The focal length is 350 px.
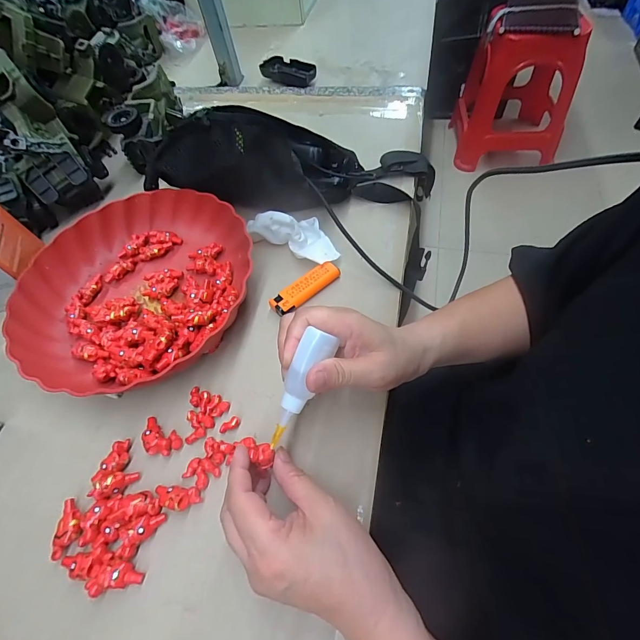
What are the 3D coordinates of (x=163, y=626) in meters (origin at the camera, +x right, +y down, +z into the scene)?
(-0.106, 0.206, 0.246)

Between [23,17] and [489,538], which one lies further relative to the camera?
[23,17]

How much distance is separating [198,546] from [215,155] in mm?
358

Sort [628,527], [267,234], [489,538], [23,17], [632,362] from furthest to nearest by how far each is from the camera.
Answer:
[23,17] → [267,234] → [489,538] → [632,362] → [628,527]

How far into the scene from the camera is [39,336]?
0.359 meters

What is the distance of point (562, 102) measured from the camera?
1.324 meters

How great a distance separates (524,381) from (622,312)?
7.7 cm

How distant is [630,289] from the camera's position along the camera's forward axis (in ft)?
0.700

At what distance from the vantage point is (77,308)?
38.1 cm

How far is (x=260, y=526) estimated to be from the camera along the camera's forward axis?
0.212 meters

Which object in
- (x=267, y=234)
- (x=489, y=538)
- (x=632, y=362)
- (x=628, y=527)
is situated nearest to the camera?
(x=628, y=527)

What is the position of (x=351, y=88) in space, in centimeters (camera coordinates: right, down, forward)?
(5.6, -41.4, 61.2)

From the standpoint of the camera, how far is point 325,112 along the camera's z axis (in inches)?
22.02

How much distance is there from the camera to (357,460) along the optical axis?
0.960ft

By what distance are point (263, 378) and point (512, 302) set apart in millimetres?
246

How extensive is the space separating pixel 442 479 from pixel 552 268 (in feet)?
0.699

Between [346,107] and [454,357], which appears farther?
[346,107]

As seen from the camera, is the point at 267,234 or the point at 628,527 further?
the point at 267,234

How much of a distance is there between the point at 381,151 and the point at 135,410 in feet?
1.790

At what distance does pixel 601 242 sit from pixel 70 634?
0.466 metres

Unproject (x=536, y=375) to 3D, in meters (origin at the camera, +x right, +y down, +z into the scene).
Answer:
(0.154, 0.039, 0.255)

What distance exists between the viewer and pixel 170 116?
1.575ft

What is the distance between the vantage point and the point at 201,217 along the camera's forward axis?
41.2 cm
